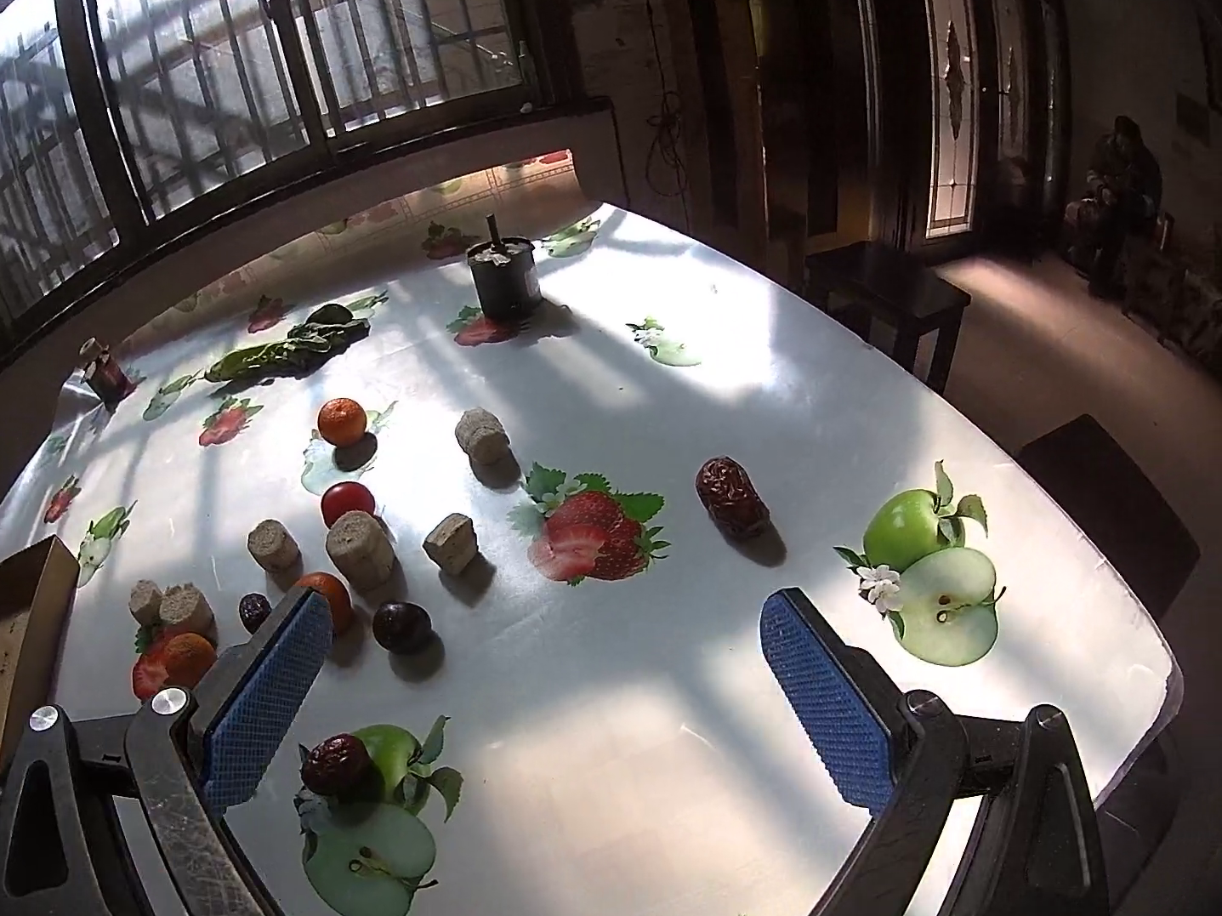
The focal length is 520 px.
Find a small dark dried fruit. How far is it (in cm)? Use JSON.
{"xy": [730, 497], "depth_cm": 22.6}
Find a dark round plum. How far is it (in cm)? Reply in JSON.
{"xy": [404, 628], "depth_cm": 21.3}
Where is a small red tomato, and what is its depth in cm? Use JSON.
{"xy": [342, 497], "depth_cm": 27.5}
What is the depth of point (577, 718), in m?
0.184
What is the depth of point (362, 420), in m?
0.351
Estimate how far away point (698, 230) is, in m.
1.432
